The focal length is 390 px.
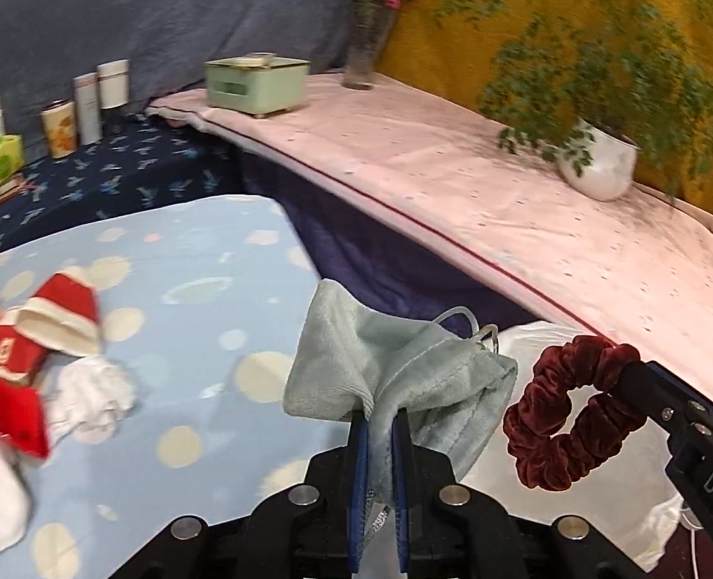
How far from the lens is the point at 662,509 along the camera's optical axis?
0.201 m

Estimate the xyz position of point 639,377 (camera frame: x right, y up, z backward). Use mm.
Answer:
(119, -35, -127)

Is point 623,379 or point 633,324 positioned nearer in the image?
point 623,379

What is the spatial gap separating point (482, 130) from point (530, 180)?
28.6cm

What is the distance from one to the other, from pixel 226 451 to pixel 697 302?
2.179ft

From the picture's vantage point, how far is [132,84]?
2.658 feet

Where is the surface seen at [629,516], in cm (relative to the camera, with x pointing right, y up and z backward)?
(26.3, -21.5, -25.4)

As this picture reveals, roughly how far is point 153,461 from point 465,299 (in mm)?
566

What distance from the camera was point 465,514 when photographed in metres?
0.066

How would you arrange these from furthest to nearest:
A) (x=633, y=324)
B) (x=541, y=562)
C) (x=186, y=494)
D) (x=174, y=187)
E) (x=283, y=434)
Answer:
1. (x=174, y=187)
2. (x=633, y=324)
3. (x=283, y=434)
4. (x=186, y=494)
5. (x=541, y=562)

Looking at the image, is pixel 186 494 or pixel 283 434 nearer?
pixel 186 494

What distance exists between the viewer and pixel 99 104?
0.757m

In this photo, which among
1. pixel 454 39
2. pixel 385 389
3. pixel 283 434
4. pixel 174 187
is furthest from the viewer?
pixel 454 39

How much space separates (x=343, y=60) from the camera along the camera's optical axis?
47.05 inches

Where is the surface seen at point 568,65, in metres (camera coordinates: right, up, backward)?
(0.461, 0.518, -0.663)

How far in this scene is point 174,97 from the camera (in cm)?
87.1

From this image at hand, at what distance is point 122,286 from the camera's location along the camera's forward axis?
0.358 m

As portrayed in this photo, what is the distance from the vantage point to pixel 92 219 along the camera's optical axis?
60.7cm

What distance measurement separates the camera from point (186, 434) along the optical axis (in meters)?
0.249

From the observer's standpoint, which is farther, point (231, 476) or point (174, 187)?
point (174, 187)

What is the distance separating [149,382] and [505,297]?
37.6 centimetres

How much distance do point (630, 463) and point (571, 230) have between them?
346 mm

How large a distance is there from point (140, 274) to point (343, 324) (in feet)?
1.066
